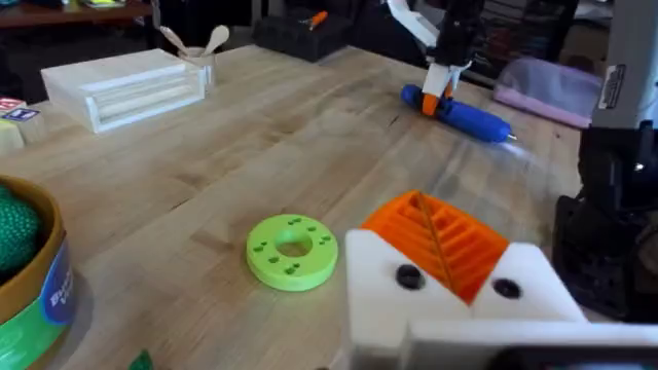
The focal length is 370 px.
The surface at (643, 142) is 14.6 cm above the table.
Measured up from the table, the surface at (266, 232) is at 2.0 cm.
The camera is 28.8 cm above the table.
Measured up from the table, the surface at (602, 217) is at 5.9 cm.
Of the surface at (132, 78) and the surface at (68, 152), the surface at (68, 152) is lower.
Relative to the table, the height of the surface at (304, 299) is 0.0 cm.
